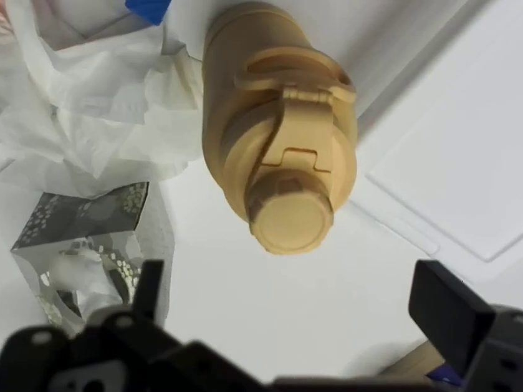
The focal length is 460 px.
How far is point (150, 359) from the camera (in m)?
0.096
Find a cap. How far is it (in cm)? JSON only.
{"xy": [293, 223], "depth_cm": 21.3}
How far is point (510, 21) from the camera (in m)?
0.305
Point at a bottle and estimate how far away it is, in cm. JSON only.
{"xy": [281, 124], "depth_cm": 20.9}
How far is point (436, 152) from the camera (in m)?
0.361
